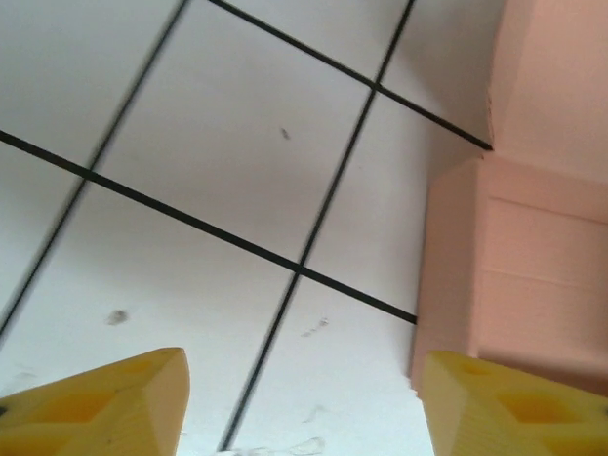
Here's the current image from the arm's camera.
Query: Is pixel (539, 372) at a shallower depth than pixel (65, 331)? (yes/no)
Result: No
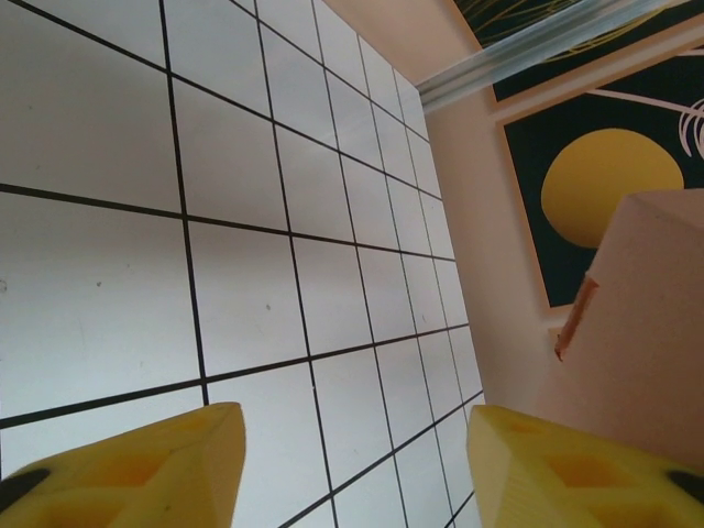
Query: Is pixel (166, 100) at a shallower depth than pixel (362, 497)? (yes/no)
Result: Yes
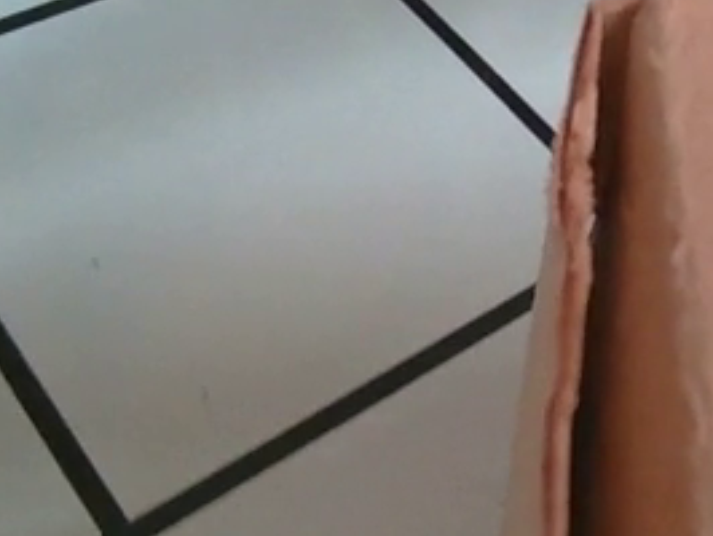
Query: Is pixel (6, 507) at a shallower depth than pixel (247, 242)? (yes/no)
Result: Yes
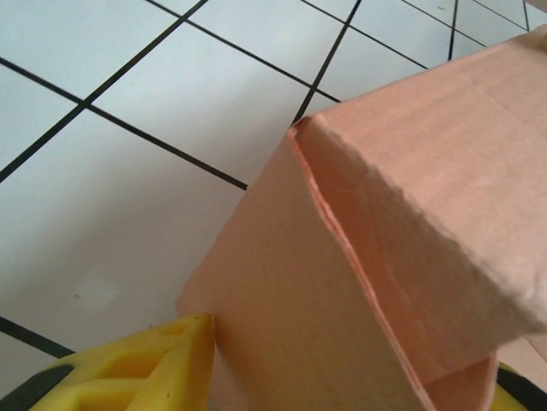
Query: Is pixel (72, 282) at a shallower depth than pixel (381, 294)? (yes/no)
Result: No
